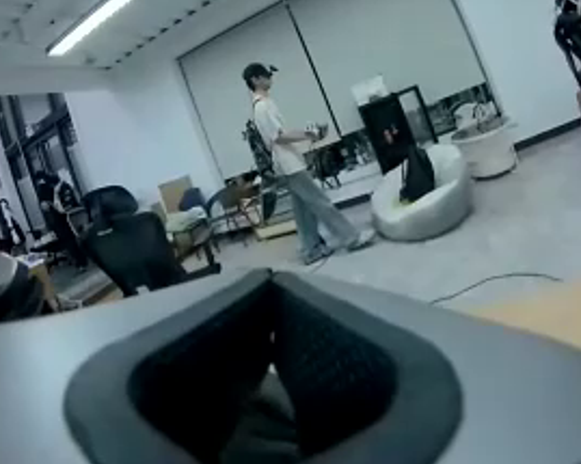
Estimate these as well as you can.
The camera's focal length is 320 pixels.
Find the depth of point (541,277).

1325 mm.

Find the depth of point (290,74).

3226 mm.

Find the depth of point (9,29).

1843 mm.

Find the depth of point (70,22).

2147 mm.

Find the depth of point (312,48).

3039 mm.

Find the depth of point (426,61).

2750 mm.

